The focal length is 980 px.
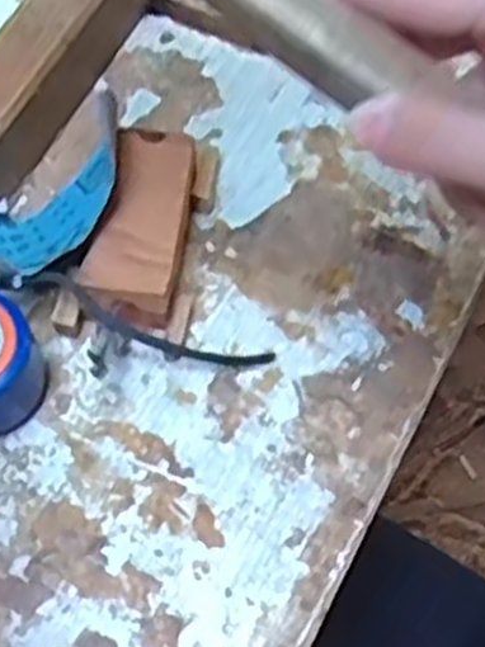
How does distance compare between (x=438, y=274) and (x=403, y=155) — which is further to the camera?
(x=438, y=274)

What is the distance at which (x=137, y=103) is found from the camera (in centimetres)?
56.1

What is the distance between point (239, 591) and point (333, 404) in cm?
10.3

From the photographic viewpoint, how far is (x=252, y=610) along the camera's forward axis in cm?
41.6

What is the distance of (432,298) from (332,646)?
0.281 metres

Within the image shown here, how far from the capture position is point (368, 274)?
0.503 metres

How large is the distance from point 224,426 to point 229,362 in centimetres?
3.3

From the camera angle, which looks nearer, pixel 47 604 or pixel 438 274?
pixel 47 604

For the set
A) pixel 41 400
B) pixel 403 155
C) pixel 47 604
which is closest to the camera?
pixel 403 155

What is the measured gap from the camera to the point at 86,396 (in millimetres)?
466

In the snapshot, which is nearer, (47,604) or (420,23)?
(420,23)

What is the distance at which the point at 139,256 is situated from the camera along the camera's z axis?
1.523ft

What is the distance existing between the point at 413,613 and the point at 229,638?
27.4 centimetres

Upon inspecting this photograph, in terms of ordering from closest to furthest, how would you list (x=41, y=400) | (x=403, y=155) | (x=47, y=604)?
(x=403, y=155) < (x=47, y=604) < (x=41, y=400)

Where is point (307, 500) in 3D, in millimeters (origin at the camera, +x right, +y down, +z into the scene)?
(30, 81, 442)

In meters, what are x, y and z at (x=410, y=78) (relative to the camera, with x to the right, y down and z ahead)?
(0.055, -0.079, 0.339)

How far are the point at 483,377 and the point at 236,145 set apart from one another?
0.848m

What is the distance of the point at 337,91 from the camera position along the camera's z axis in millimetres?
349

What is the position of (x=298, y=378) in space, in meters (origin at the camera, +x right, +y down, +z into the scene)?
(0.027, 0.027, 0.475)

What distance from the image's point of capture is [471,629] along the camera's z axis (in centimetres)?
63.5

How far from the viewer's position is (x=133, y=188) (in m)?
0.487

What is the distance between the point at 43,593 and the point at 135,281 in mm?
146

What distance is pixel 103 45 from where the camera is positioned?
2.425 ft
